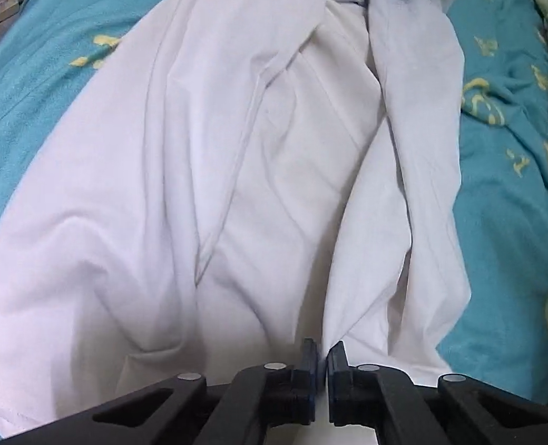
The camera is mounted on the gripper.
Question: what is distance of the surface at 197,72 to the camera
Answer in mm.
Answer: Maybe 227 mm.

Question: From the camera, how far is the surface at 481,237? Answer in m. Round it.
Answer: It's about 0.30 m away.

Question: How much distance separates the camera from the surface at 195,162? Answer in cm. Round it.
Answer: About 21 cm.

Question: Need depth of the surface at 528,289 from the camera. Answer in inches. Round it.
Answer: Somewhere near 12 in.

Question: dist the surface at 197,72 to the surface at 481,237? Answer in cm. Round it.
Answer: 26 cm

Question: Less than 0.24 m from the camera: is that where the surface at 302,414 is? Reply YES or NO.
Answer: YES

